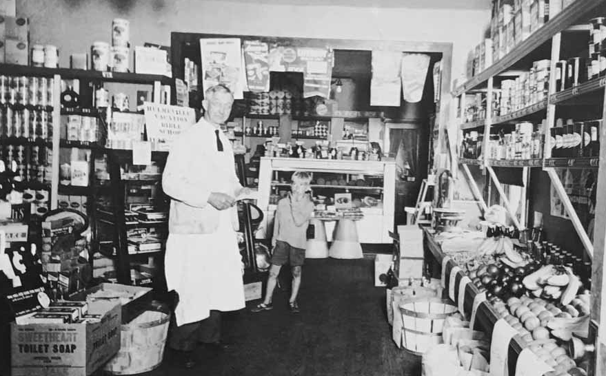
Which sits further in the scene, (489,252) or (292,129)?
(292,129)

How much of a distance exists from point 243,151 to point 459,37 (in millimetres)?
3055

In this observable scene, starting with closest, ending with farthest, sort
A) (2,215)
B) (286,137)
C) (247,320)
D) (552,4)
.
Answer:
(2,215), (552,4), (247,320), (286,137)

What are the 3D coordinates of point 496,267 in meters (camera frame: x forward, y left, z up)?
(3.05, -1.22, -0.50)

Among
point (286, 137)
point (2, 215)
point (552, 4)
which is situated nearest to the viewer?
point (2, 215)

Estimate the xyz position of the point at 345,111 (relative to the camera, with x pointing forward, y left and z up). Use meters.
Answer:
(10.20, -0.89, 1.58)

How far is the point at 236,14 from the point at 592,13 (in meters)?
4.56

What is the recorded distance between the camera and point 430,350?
2838mm

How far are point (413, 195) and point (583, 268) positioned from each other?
308 inches

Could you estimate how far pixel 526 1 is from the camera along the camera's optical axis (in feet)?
12.4

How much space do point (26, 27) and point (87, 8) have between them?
79 centimetres

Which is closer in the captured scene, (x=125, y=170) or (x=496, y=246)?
(x=496, y=246)

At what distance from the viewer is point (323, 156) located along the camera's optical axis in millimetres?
8413

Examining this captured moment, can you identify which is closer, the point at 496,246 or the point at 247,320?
the point at 496,246

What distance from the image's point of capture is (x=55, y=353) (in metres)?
2.53

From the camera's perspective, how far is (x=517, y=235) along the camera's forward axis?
13.1ft

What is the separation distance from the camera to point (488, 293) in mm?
2816

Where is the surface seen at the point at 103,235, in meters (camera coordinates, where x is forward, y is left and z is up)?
(5.28, 2.12, -0.50)

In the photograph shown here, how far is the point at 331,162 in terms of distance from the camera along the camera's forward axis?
8303 mm

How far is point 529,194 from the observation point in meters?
4.42

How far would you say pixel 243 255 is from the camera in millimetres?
5502

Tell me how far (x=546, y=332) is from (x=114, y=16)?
6.09 metres

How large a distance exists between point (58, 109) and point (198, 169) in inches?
112
